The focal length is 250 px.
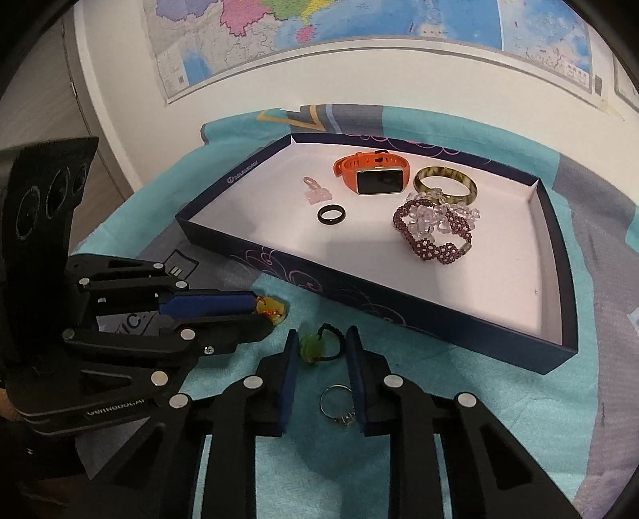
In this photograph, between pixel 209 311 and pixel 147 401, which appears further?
pixel 209 311

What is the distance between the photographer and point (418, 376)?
10.8 centimetres

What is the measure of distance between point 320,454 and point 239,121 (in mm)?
530

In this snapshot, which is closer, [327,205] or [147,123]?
[327,205]

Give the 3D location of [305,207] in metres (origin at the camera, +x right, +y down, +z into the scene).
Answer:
(-0.014, -0.060, 0.208)

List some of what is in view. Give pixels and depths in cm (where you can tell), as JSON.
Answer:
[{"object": "dark cord", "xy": [340, 337]}, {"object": "green pendant", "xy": [309, 347], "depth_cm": 12.0}, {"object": "silver ring", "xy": [338, 403]}]

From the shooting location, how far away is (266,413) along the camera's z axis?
0.069 metres

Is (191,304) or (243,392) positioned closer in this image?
(243,392)

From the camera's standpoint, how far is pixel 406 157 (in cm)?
22.3

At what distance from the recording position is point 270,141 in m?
0.350

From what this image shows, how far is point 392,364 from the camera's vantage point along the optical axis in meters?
0.115

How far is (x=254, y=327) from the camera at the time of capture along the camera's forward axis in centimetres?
12.5

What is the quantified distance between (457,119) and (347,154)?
16.2 centimetres

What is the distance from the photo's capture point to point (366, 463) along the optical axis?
0.281 feet

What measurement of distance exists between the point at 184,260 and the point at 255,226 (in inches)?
2.87

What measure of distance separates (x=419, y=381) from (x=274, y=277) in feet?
0.367

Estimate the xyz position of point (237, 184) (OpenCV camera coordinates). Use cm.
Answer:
(-8.7, -9.6, 23.4)

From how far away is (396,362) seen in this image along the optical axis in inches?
4.53
